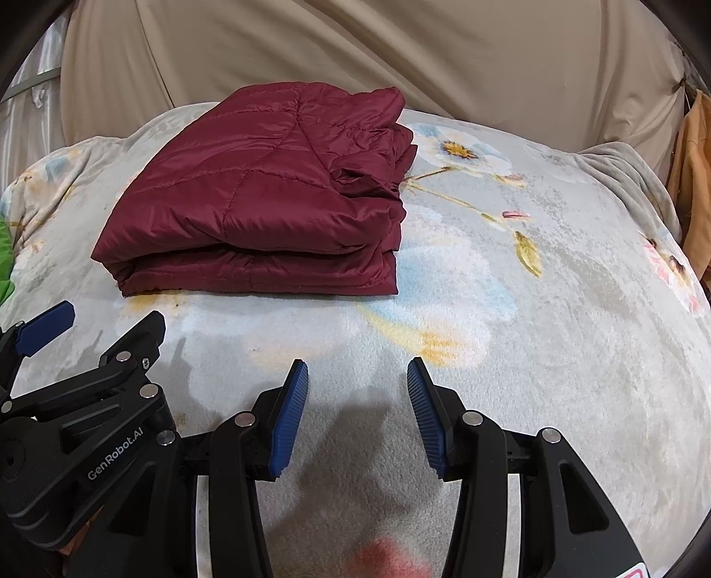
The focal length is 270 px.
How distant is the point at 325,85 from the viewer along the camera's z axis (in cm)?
23.6

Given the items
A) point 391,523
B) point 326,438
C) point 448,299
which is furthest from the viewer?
point 448,299

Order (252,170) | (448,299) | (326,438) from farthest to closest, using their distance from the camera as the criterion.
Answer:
(448,299), (252,170), (326,438)

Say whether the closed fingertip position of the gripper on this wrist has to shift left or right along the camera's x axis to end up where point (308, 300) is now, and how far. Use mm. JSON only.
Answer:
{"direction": "left", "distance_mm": 32}

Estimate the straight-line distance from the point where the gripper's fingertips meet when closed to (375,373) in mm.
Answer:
15

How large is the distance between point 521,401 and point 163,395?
16.7 centimetres

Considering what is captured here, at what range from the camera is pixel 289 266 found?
0.157 meters

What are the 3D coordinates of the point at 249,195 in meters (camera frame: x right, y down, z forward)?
(-0.061, -0.057, 0.138)

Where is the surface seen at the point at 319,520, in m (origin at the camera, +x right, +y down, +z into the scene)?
(-0.016, 0.096, 0.089)

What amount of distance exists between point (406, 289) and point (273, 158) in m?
0.128

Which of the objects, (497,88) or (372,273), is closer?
(372,273)

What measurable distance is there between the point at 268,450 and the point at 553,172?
0.541 meters

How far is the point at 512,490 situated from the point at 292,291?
170 millimetres

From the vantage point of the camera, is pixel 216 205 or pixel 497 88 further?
pixel 497 88

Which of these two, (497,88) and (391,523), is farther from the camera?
(497,88)

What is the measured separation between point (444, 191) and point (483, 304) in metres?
0.179

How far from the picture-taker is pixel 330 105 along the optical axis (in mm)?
212

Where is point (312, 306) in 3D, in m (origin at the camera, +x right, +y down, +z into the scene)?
(-0.028, 0.005, 0.169)

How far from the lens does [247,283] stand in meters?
0.164

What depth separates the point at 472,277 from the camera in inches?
7.70

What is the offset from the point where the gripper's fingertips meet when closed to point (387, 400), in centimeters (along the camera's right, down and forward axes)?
(1.4, 1.5, 0.2)

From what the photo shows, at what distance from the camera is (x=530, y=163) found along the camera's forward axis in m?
0.362

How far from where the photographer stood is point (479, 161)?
1.102ft

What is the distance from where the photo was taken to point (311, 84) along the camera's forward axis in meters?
0.232

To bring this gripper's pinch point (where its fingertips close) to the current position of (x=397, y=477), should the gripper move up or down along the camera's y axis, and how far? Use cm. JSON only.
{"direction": "down", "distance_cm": 4.4}

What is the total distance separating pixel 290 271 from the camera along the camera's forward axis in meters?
0.158

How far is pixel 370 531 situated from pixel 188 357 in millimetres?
135
